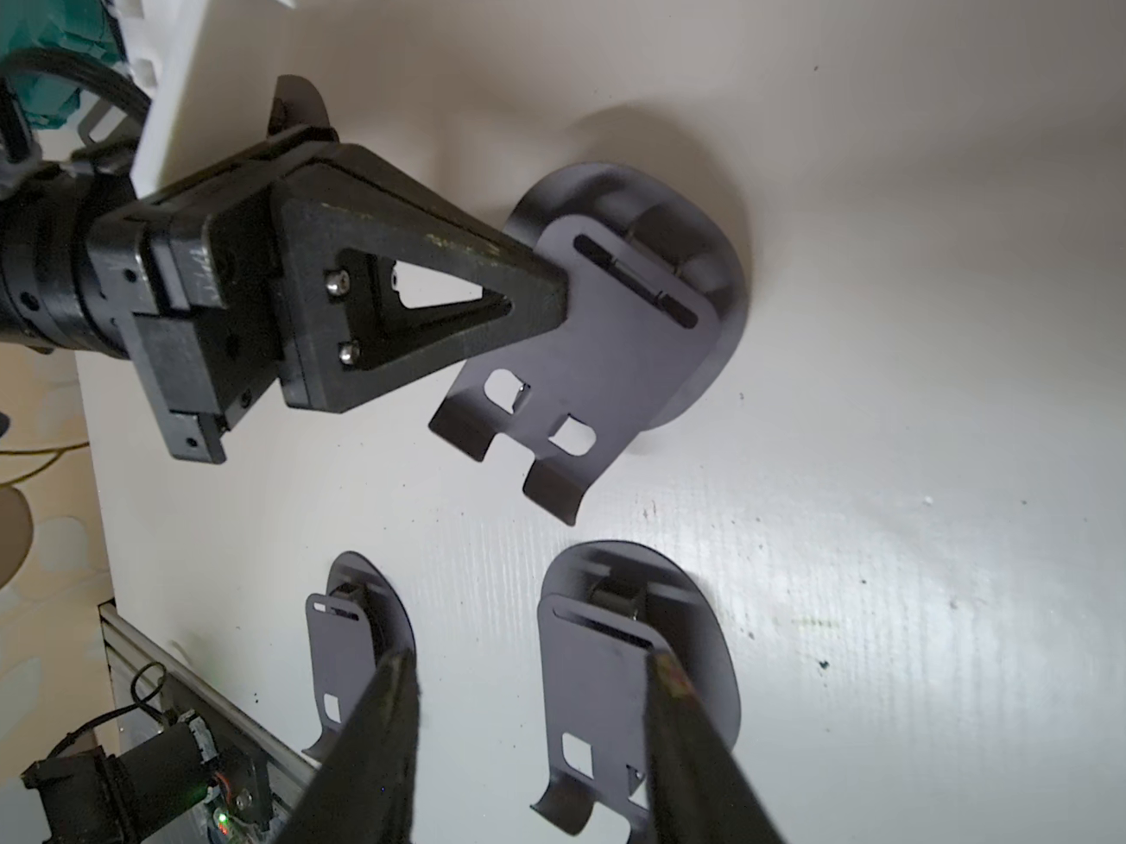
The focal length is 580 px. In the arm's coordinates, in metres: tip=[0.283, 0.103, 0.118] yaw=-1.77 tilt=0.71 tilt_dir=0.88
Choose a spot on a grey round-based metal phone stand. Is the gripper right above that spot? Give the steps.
Grey round-based metal phone stand: pixel (622, 606)
Spot straight below the gripper: (751, 484)
Error right in the image ≈ -0.039 m
Error up in the image ≈ -0.049 m
Image right, in the arm's axes = (cos(yaw), sin(yaw)) = (cos(-1.77), sin(-1.77)) = (-0.198, -0.980)
Image up, in the arm's axes = (-sin(yaw), cos(yaw)) = (0.980, -0.198)
Move = error right × image right + error up × image up = -0.039 × (-0.198, -0.980) + (-0.049) × (0.980, -0.198) = (-0.040, 0.048) m
Goal = tip + move = (0.283, 0.103) + (-0.040, 0.048) = (0.243, 0.151) m
Distance to move = √((-0.040)² + 0.048²) = 0.062 m
Lined up (within 0.02 m)? 0.062 ≥ 0.02, so no
